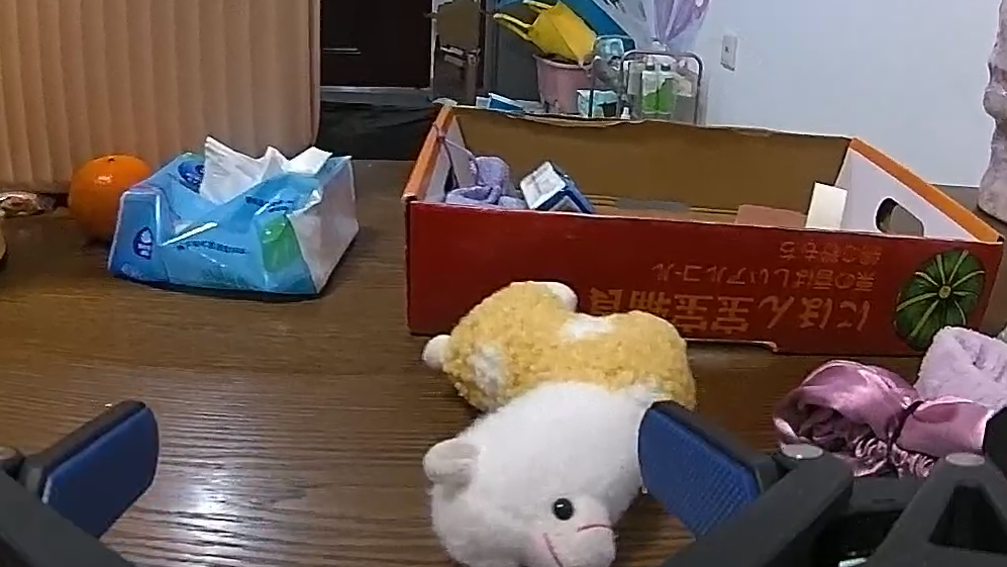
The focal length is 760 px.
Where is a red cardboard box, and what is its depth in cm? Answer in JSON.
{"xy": [698, 280], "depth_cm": 34.0}
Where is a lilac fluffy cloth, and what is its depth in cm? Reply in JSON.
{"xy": [1001, 372], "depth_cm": 24.7}
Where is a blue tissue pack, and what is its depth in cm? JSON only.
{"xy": [238, 219], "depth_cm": 41.0}
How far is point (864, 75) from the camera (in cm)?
119.2
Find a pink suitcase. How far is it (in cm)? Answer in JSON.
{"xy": [147, 42], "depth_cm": 50.0}
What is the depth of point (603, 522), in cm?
20.9
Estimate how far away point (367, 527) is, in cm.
24.6
